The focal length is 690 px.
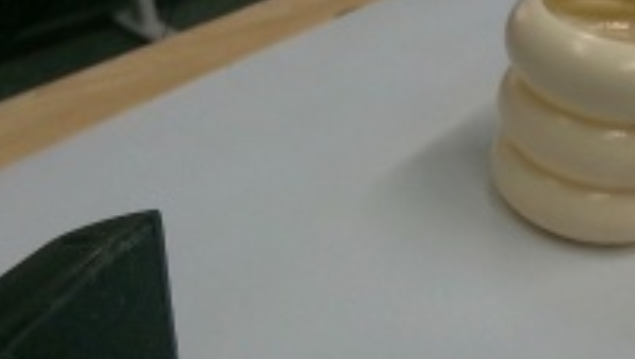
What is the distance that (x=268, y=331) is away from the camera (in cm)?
27.7

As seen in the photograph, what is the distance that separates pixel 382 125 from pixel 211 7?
1.820 metres

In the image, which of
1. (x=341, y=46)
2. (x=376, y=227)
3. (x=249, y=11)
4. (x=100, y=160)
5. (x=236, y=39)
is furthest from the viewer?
(x=249, y=11)

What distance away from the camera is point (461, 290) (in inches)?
11.35

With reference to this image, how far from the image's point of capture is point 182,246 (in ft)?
1.056

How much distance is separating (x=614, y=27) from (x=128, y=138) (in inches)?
10.27

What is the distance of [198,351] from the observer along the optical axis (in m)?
0.272

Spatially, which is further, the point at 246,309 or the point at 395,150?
the point at 395,150

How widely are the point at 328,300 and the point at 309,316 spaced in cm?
1.2

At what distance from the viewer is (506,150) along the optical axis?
1.040 ft

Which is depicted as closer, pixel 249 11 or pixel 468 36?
pixel 468 36

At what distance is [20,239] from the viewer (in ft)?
1.087

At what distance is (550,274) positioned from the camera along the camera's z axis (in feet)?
0.958

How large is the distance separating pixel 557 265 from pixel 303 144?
155 millimetres

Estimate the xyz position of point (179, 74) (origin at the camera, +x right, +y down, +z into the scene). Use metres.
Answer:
(-0.090, -0.070, 0.496)

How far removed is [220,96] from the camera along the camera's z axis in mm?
430

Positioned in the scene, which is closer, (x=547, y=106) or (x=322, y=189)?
(x=547, y=106)

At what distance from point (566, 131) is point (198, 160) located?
192mm

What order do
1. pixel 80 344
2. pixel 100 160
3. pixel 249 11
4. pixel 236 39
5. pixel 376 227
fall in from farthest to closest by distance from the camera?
pixel 249 11 → pixel 236 39 → pixel 100 160 → pixel 376 227 → pixel 80 344

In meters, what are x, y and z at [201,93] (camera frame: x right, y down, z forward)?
(-0.066, -0.051, 0.433)

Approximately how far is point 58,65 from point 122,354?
1870 millimetres

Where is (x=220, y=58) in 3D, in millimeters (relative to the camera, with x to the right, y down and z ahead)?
(-65, -85, 515)

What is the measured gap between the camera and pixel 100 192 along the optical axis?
0.357m
